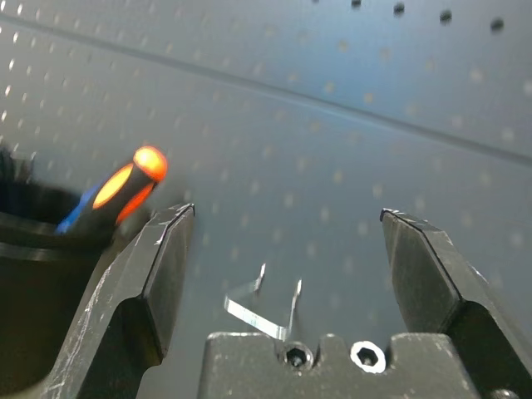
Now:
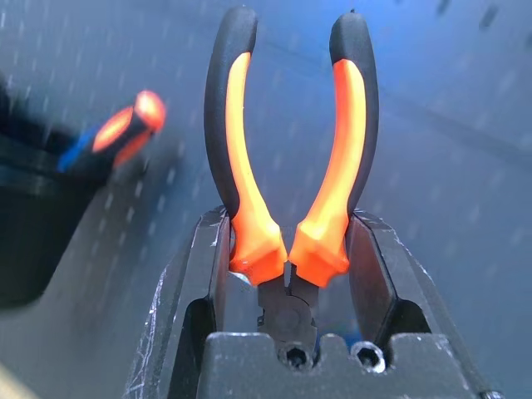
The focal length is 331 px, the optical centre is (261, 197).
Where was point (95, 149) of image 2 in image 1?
[96, 206]
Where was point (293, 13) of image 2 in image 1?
[290, 49]
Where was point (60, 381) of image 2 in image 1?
out of view
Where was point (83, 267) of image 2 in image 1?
hidden
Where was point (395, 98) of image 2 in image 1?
[408, 122]
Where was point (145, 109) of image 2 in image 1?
[144, 162]
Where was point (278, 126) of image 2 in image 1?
[286, 165]
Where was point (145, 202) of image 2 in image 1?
hidden
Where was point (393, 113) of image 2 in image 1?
[409, 138]
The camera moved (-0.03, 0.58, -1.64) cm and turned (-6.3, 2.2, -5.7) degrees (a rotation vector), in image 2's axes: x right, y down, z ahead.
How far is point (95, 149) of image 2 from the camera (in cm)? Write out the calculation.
Match in image 1: (96, 206)
Lens distortion: small
Corrected for the turn = (96, 206) rotated by (6.3, -2.2, 5.7) degrees = (81, 152)
Shift in x = 81 - 95 = -14 px
Pixels from centre = 81 - 261 = -180 px
Depth = (focal length * move right - pixels from centre * move ahead) / shift = (331 * (-0.03) - (-180) * (-1.64)) / (-14) = (-9.93 - 295.2) / (-14) = -305.13 / (-14) = 21.8 cm
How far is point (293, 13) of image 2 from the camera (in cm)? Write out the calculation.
Match in image 1: (290, 49)
Lens distortion: small
Corrected for the turn = (290, 49) rotated by (6.3, -2.2, 5.7) degrees = (296, 7)
Shift in y = 7 - 13 = -6 px, too small to triangulate
Depth: about 22.4 cm
